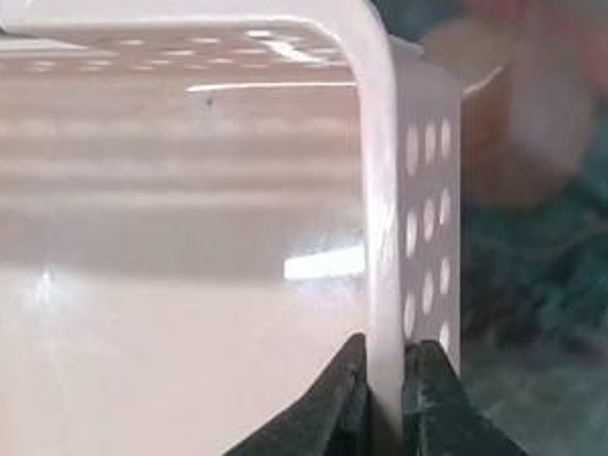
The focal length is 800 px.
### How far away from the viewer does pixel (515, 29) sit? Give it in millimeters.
Pixel (515, 29) sits about 236 millimeters away.

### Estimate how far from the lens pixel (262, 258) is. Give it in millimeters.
Around 212 millimeters.

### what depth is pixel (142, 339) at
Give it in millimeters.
The camera is 230 millimeters from pixel (142, 339).

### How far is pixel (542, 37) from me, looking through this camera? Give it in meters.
I'd say 0.239 meters.

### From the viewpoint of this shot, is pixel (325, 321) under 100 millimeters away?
no

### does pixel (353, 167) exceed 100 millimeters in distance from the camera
yes

